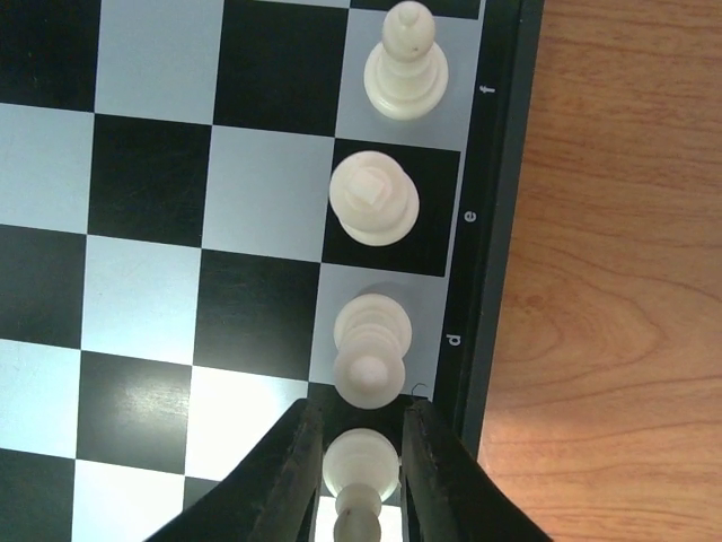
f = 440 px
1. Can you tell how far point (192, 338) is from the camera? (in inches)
4.6 inches.
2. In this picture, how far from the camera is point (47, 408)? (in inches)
4.8 inches.
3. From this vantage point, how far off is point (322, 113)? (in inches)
4.4 inches.
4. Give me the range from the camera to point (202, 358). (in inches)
4.6 inches.
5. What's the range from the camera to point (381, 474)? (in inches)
4.1 inches.
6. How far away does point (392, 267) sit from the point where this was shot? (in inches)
4.4 inches.
